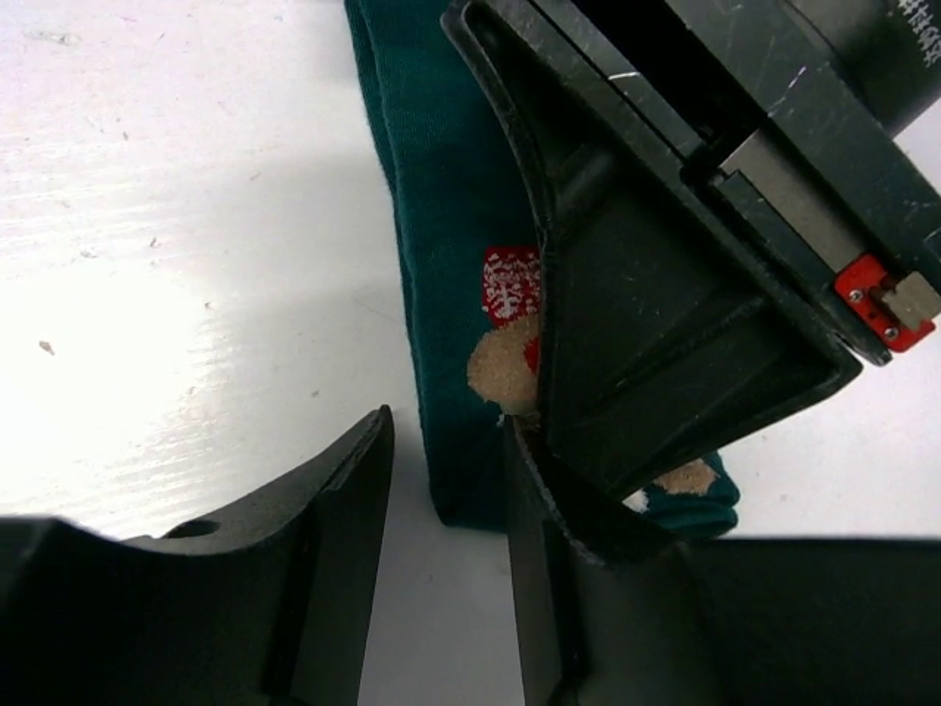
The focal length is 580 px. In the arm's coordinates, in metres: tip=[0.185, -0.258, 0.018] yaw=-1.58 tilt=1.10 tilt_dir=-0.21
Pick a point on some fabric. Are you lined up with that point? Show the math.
Fabric: pixel (456, 184)
Spot straight below the gripper: (438, 426)
Gap right in the image: about 0.001 m
Gap up in the image: about 0.067 m
Image right, in the arm's axes = (cos(yaw), sin(yaw)) = (cos(-1.58), sin(-1.58)) = (-0.009, -1.000)
Image up, in the arm's axes = (-sin(yaw), cos(yaw)) = (1.000, -0.009)
Move = gap right * image right + gap up * image up = 0.001 * (-0.009, -1.000) + 0.067 * (1.000, -0.009) = (0.067, -0.002) m
Target = tip + move = (0.185, -0.258) + (0.067, -0.002) = (0.252, -0.260) m
Distance to move = sqrt(0.067^2 + (-0.002)^2) = 0.067 m
Lined up (within 0.02 m)? 0.067 >= 0.02, so no
